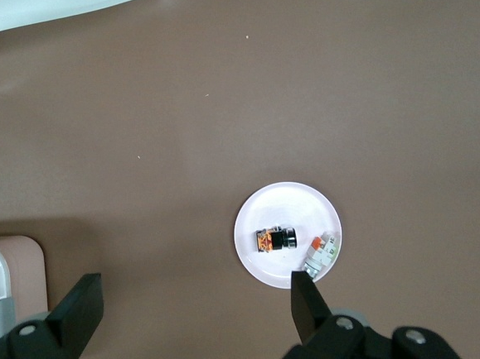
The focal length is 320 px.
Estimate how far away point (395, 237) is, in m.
0.558
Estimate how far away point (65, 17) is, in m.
0.601
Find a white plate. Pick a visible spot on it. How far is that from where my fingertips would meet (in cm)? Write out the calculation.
Where the fingertips would meet: pixel (196, 278), depth ≈ 16.4 cm
White plate: pixel (292, 205), depth ≈ 56.7 cm
Forward = object depth − fingertip depth = 56.7 − 16.4 = 40.3 cm
Right of the fingertips ≈ 14.3 cm
Down from the fingertips ≈ 1.8 cm
Straight-line distance = √(forward² + right² + down²) = √(40.3² + 14.3² + 1.8²) = 42.8 cm
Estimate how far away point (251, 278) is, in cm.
57.1
